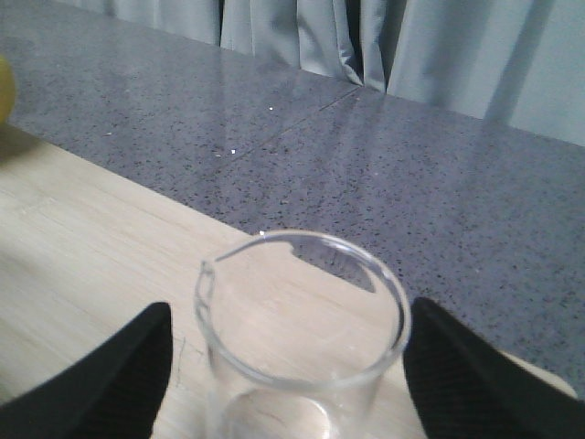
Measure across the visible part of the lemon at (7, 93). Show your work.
Real size ≈ 3.0 cm
Edge pixels: (7, 61), (7, 116)
Apparent size = 116 − 61 = 55 px
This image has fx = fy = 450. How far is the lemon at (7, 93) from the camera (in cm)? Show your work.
Depth = focal length × real size ÷ apparent size = 450 × 3.0 ÷ 55 = 24.5 cm
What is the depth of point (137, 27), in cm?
61.1
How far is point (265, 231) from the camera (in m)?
0.249
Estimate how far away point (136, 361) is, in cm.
8.9
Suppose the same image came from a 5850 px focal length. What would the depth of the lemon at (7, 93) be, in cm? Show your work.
Depth = focal length × real size ÷ apparent size = 5850 × 3.0 ÷ 55 = 319.1 cm
